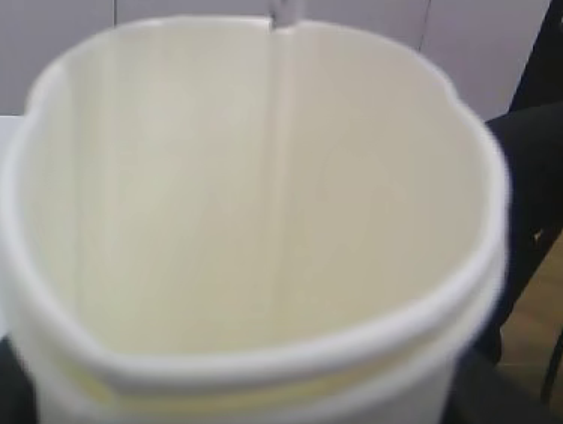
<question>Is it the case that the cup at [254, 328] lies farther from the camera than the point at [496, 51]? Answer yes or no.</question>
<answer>no</answer>
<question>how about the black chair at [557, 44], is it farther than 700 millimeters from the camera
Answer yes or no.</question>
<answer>yes</answer>
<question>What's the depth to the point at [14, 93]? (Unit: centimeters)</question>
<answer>Roughly 150.0 centimeters.</answer>
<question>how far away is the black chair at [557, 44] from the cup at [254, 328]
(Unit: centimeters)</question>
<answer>About 116.3 centimeters.</answer>
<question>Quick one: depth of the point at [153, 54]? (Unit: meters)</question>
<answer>Approximately 0.116 meters.</answer>
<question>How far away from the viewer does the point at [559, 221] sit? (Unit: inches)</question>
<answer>About 42.3 inches from the camera.</answer>
